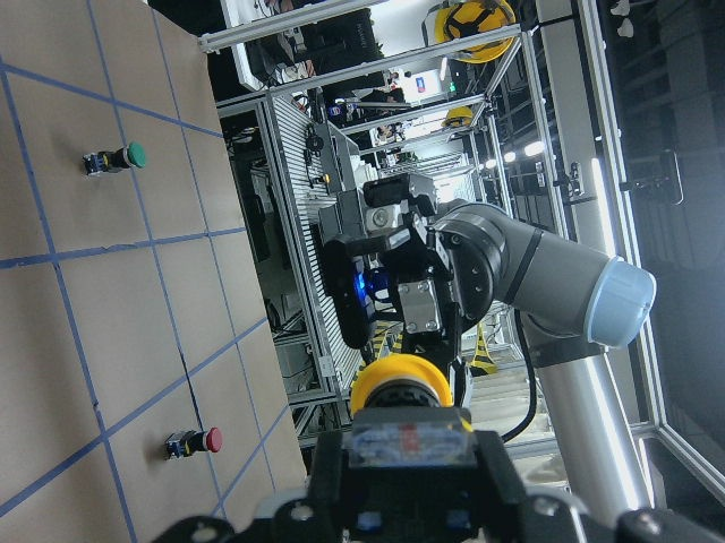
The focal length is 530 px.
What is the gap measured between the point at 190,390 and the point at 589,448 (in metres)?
0.669

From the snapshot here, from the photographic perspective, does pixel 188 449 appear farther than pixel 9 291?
Yes

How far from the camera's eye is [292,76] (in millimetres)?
2406

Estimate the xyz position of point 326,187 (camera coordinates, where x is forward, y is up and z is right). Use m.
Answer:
(2.615, 0.431, -0.193)

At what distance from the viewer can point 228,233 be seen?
1240mm

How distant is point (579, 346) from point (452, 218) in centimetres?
20.0

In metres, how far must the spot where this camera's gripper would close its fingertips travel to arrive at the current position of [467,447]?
0.029

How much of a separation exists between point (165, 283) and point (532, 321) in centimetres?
65.7

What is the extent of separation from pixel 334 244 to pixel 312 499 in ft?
0.737

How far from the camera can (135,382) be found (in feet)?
2.539

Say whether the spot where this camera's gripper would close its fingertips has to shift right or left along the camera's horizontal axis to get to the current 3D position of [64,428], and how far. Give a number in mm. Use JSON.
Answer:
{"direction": "left", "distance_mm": 369}

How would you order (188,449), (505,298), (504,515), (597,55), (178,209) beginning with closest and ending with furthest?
1. (504,515)
2. (505,298)
3. (188,449)
4. (178,209)
5. (597,55)

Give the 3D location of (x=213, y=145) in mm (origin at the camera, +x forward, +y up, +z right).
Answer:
(1263, 309, -366)

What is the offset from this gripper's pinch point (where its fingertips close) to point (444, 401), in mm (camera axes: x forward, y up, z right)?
(24, 13, 15)

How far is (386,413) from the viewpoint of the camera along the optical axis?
15.3cm

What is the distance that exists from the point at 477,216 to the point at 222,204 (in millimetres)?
903

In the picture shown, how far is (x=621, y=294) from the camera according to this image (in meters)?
0.434

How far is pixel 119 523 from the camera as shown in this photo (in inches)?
26.84

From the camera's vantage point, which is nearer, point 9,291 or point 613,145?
point 9,291

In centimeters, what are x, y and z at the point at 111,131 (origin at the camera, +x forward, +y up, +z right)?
(84.5, 22.9, -40.9)

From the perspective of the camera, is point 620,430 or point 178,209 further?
point 178,209

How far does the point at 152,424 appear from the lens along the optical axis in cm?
79.4

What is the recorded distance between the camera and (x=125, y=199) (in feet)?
2.776

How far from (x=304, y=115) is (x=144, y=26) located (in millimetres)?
1443

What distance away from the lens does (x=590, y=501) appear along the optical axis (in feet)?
1.718

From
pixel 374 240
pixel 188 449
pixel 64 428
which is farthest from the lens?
pixel 188 449

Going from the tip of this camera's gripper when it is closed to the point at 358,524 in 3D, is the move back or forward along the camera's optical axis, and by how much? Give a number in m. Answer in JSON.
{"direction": "back", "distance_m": 0.026}
